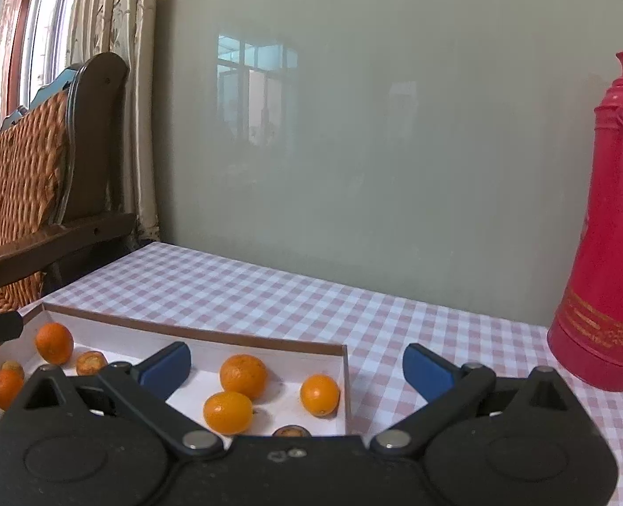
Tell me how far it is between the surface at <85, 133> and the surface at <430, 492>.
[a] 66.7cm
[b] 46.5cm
a
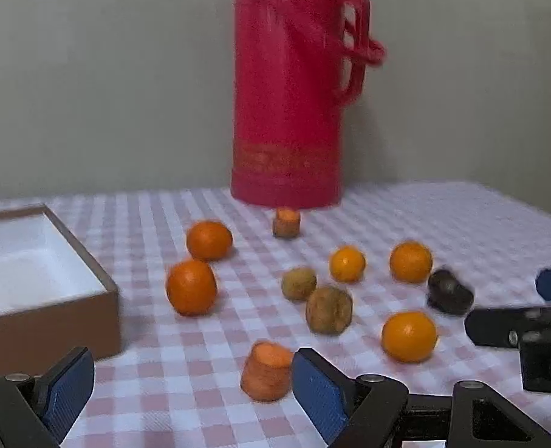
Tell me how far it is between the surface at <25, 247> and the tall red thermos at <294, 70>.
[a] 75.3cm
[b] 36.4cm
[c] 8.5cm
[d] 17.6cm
b
